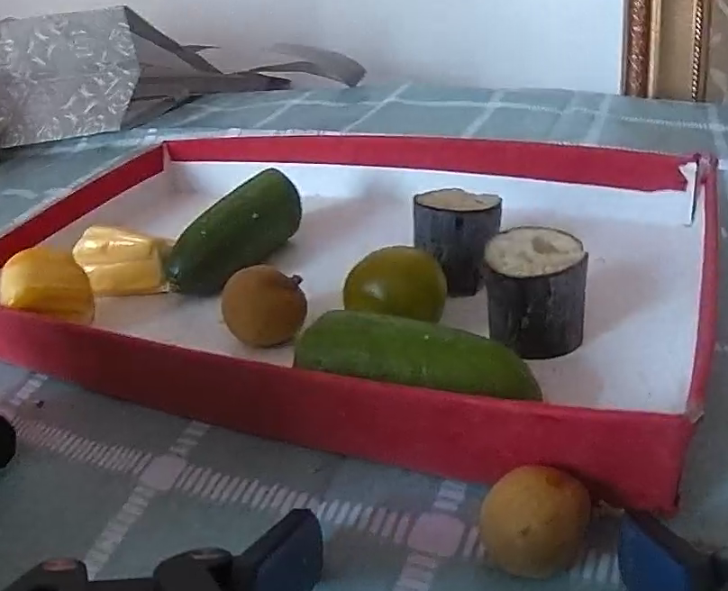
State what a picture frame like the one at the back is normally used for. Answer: Displaying pictures or artwork
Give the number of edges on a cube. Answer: 12 edges
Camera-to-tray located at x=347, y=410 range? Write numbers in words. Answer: Seven inches.
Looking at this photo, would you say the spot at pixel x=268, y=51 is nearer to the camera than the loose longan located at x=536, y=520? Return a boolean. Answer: False
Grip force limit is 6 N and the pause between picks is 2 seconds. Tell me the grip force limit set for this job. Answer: 6 N
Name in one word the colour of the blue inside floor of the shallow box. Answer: White
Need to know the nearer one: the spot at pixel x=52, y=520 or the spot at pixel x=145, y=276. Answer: The spot at pixel x=52, y=520.
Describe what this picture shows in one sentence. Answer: A shallow box on a checked cloth holds pieces of fruit and vegetables, with one round brownish fruit lying outside it and parts of a gripper at the bottom edge.
